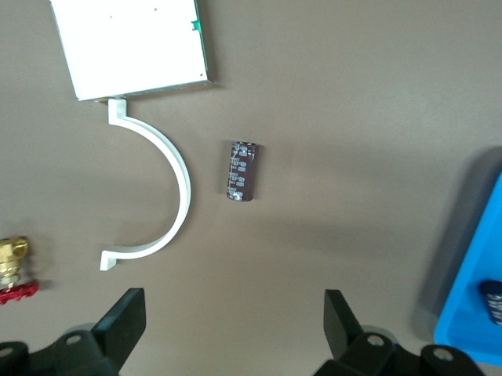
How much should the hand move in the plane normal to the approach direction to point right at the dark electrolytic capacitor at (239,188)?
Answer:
The gripper should go 0.5 cm to the left and 5.1 cm up.
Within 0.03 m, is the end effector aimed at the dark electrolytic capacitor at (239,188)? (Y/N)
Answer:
N
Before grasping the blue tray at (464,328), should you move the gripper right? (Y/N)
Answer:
Y
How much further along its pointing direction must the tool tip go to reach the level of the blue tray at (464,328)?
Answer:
22.1 cm.
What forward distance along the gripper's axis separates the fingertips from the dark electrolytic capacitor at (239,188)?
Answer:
Roughly 16.5 cm ahead of the tips.
